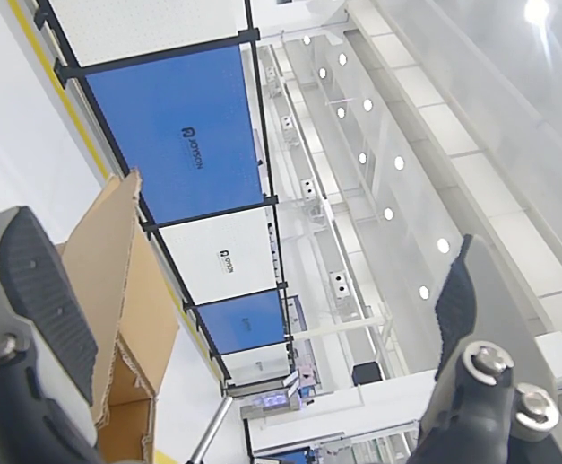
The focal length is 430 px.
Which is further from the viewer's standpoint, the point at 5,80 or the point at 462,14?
the point at 462,14

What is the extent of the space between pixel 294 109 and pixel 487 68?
4.218m

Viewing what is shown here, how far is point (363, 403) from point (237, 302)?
4.168 meters

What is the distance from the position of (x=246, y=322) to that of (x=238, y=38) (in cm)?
353.4

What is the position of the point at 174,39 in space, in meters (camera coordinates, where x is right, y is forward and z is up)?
(-0.602, 2.352, 1.090)

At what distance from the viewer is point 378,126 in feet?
35.202

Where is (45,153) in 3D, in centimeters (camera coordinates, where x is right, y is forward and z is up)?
(-118.2, 204.9, 39.1)

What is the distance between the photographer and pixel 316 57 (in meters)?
11.219

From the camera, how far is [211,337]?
536.8cm

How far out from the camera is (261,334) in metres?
5.518

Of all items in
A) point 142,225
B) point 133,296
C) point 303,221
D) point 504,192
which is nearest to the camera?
point 133,296

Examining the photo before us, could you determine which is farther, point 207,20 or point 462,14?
point 462,14

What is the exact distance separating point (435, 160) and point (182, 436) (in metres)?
8.083

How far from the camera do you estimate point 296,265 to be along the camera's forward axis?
9780 mm

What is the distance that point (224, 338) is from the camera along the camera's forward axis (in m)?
5.428

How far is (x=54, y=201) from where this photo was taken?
2.062 m

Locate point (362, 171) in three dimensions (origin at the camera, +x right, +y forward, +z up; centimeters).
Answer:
(203.7, 1083.2, 150.2)

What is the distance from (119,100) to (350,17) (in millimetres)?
9489

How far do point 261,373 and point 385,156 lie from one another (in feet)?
20.825

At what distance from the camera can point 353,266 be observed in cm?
1005.6

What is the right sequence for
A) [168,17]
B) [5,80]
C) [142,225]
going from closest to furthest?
[5,80] < [168,17] < [142,225]

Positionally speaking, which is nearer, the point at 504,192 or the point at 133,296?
the point at 133,296

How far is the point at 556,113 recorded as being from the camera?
7.679m
